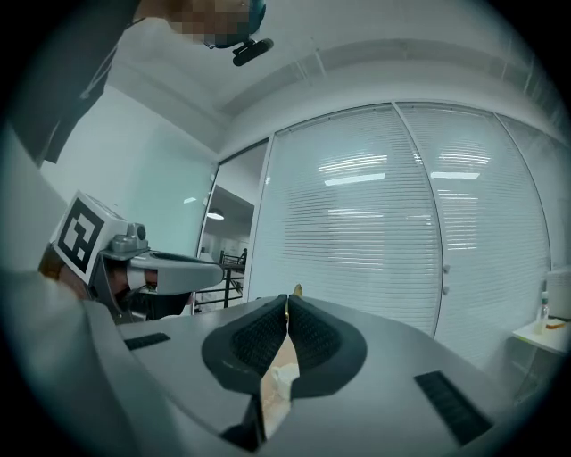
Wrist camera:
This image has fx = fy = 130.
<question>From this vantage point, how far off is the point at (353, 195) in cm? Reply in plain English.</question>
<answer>In this image, the depth of the point at (353, 195) is roughly 70.0cm.</answer>
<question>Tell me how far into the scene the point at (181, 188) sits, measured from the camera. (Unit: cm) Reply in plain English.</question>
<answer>From the viewpoint of this photo, the point at (181, 188) is 122.3cm away.</answer>
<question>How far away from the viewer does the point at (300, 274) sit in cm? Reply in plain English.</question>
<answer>The point at (300, 274) lies at roughly 72.6cm from the camera.</answer>
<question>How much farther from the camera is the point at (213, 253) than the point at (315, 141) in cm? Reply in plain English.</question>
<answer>Along the depth axis, the point at (213, 253) lies beyond the point at (315, 141) by 379.4cm.</answer>
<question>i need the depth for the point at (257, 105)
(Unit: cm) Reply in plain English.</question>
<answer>In this image, the depth of the point at (257, 105) is roughly 161.8cm.</answer>
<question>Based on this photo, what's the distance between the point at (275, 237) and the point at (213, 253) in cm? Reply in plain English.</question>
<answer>In the real scene, the point at (275, 237) and the point at (213, 253) are separated by 480.6cm, point to point.</answer>
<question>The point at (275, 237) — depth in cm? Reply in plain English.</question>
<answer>The range from the camera to the point at (275, 237) is 87.1cm.</answer>
